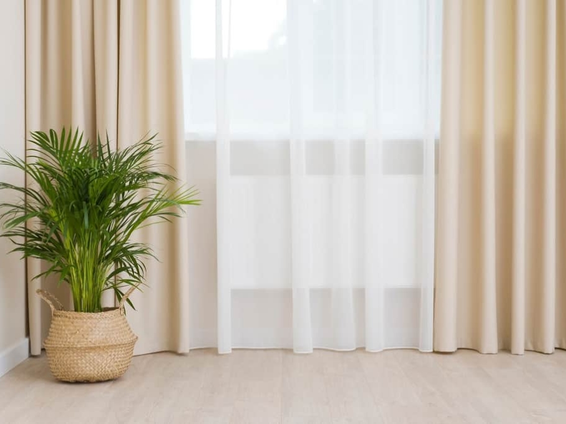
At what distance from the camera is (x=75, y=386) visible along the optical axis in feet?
7.45

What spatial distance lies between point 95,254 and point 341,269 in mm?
1018

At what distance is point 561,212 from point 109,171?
6.17ft

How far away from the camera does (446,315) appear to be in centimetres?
274

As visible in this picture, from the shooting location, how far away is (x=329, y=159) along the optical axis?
283 cm

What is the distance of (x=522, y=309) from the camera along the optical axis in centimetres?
273

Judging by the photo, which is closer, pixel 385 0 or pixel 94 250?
pixel 94 250

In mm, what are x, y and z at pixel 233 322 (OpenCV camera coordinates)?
(-211, 475, 2844)

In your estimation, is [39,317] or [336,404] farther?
[39,317]

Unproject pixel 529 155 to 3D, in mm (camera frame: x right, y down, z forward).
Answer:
(1050, -241, 2826)

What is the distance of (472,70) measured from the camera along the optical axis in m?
2.80

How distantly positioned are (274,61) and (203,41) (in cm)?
32

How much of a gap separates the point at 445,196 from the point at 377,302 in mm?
526

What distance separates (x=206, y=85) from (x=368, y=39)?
0.71 metres

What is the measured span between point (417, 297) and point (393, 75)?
0.96m

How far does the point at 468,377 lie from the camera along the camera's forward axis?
94.7 inches

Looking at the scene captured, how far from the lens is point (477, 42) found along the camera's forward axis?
2.79m

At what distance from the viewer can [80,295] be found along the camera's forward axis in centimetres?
234

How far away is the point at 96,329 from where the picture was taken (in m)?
2.26

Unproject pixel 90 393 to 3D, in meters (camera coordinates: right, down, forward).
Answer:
(-0.64, 0.60, 2.19)
